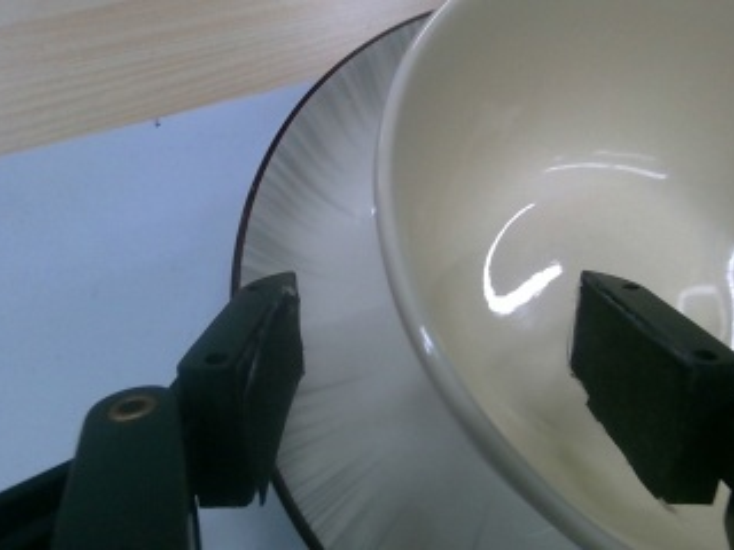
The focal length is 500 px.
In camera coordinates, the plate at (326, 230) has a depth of 13.3 centimeters.
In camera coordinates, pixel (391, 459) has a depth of 11.7 centimeters.
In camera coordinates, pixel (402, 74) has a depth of 7.9 centimeters.
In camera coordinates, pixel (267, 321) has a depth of 7.6 centimeters.
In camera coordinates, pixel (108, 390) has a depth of 13.2 centimeters.
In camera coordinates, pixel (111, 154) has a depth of 15.7 centimeters.
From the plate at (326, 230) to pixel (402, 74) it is 6.0 centimeters.
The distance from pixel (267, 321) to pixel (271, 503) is 7.0 centimeters.
